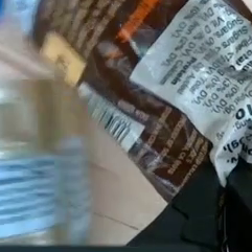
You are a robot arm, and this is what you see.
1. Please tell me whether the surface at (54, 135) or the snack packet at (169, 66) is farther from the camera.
the surface at (54, 135)
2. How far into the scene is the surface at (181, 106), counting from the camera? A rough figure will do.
10cm
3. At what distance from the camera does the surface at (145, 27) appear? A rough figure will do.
10cm
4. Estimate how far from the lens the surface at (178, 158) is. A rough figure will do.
11cm
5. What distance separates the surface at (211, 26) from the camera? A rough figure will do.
9cm
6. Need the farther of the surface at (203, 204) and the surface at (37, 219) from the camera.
the surface at (37, 219)
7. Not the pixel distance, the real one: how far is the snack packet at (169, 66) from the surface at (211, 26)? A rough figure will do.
2cm
